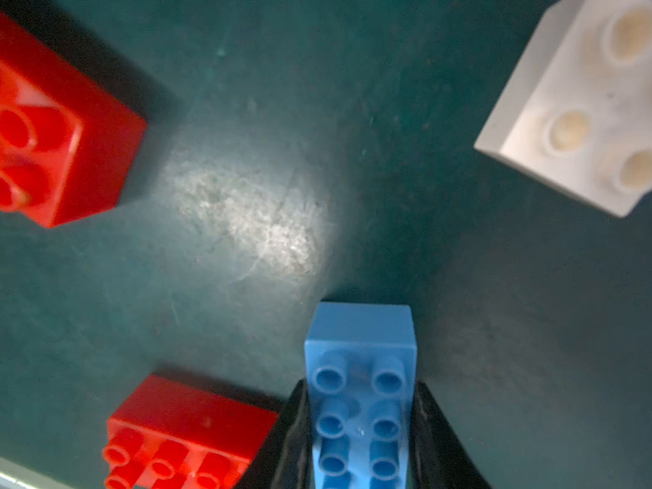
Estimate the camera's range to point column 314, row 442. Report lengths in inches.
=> Roughly 3.4 inches.
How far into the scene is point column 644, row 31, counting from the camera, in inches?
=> The camera is 1.9 inches from point column 644, row 31.
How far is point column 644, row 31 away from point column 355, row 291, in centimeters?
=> approx 9.0 centimeters
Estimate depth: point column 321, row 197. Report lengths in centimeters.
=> Its depth is about 8.9 centimeters.
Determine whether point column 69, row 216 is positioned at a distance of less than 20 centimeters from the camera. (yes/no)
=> Yes
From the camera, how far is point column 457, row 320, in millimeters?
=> Close to 96 millimeters.
